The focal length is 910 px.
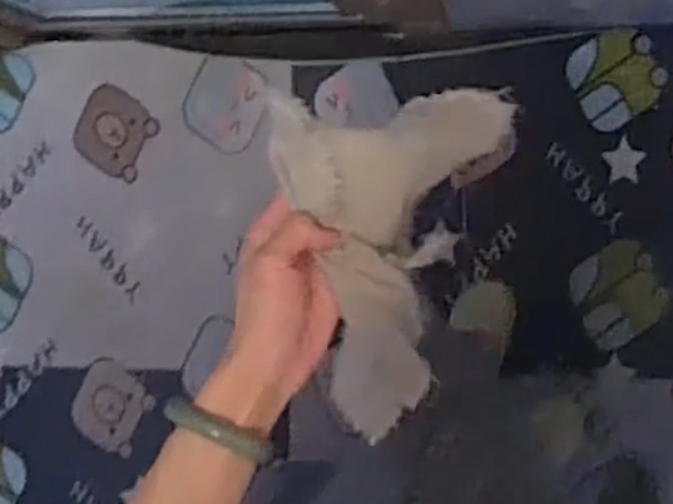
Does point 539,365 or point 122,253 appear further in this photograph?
point 122,253

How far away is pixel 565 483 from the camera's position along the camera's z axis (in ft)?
4.650

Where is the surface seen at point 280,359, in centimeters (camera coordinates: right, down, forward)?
(-3.2, 6.0, 53.2)

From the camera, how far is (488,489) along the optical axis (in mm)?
1412

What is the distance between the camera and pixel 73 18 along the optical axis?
1537 millimetres

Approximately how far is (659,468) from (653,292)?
0.891 feet

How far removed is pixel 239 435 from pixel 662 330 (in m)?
1.022

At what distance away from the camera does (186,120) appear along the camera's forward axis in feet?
5.025

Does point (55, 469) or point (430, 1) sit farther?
point (55, 469)

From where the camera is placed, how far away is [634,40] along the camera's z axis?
4.421ft

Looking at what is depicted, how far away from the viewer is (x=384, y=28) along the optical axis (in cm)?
140.7

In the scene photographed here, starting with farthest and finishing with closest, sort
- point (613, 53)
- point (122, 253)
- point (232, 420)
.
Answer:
point (122, 253) → point (613, 53) → point (232, 420)

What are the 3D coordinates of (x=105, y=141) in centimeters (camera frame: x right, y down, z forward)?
(-38.6, -18.8, 155.5)

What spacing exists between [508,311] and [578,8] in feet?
1.577

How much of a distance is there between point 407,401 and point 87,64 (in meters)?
1.039

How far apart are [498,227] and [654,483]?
1.519ft

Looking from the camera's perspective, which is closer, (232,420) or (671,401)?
(232,420)

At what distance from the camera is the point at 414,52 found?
1.402 m

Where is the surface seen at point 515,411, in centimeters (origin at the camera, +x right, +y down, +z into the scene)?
(27.9, 24.7, 142.3)

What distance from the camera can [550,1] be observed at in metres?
1.335

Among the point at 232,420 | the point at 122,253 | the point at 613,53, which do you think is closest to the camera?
the point at 232,420

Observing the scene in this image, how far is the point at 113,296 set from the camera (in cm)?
158.6

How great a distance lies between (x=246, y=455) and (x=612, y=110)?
1.013 m
